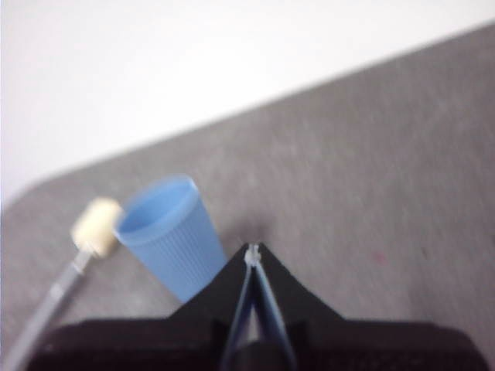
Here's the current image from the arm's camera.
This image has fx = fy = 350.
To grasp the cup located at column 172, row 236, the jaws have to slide left.
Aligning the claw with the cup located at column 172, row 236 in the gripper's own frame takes 6.8 cm to the left and 7.3 cm down.
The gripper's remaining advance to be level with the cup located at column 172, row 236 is 14.0 cm.
